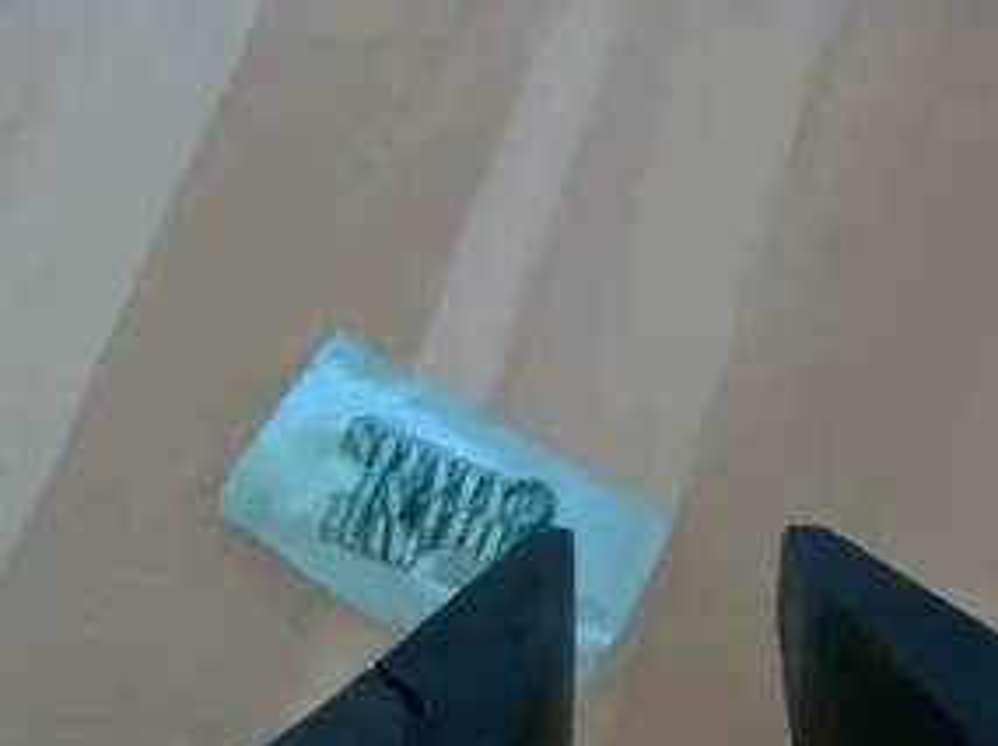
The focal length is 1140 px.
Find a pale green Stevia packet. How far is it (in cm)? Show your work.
Location: (386, 488)
Edges: (386, 621), (499, 427)
Size in pixels = √((499 − 386)² + (621 − 427)²) = 225 px
Real size ≈ 3.3 cm
Distance from the camera = focal length × real size ÷ size in pixels = 1140 × 3.3 ÷ 225 = 16.7 cm
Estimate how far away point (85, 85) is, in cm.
18.9
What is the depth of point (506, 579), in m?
0.09
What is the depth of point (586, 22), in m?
0.19
